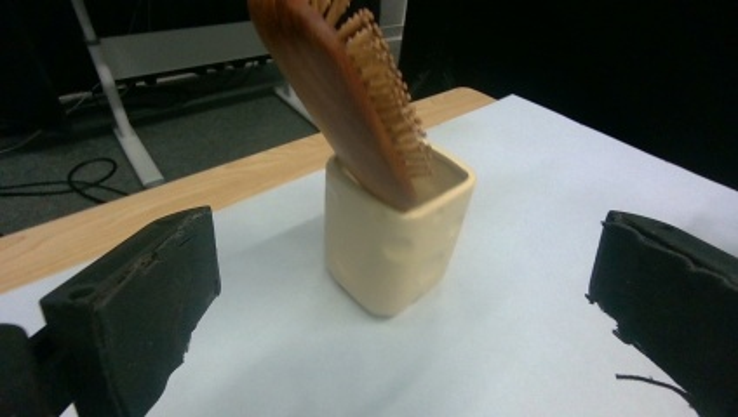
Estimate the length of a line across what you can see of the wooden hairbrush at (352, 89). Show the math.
Real size ~ 4.6 cm
Endpoints: (311, 115), (393, 65)
Size in pixels = sqrt((393 - 311)**2 + (115 - 65)**2) = 96 px
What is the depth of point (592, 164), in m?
0.499
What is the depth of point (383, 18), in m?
2.486
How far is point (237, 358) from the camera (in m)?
0.256
